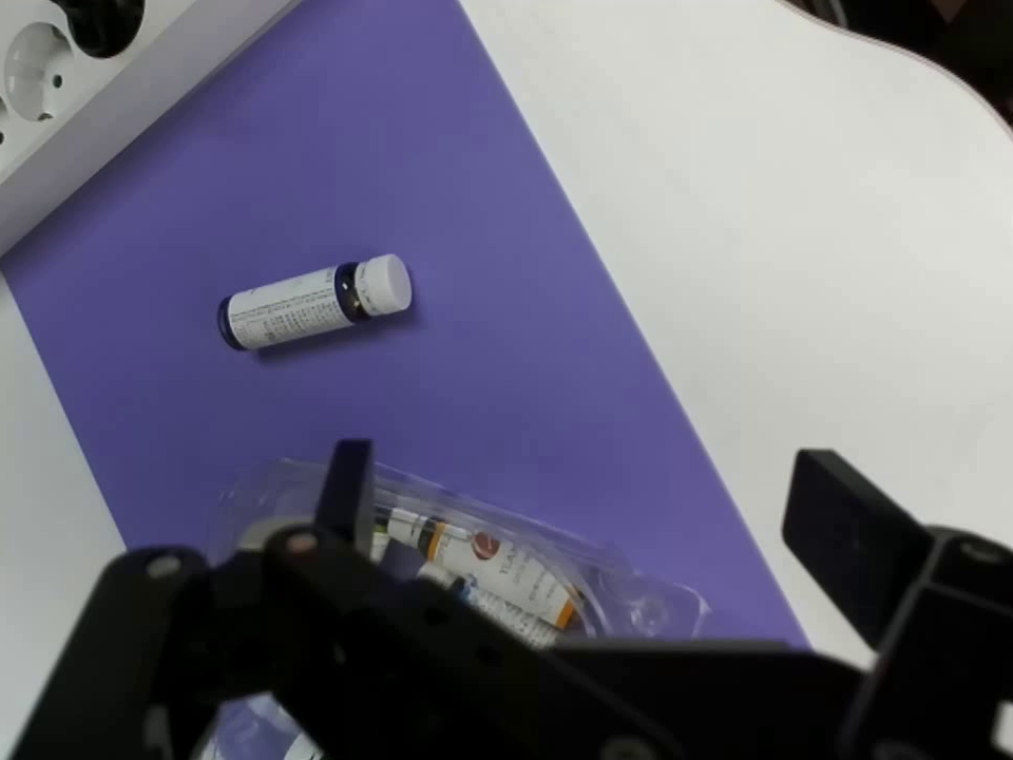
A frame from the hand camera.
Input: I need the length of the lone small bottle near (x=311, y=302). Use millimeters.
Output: 80 millimeters
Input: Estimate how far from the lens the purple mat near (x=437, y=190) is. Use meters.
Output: 0.300 meters
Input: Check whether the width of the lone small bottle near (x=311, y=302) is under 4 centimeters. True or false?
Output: True
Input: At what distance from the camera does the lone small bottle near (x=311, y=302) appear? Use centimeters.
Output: 29.5 centimeters
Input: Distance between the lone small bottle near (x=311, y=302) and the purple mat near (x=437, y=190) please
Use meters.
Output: 0.065 meters
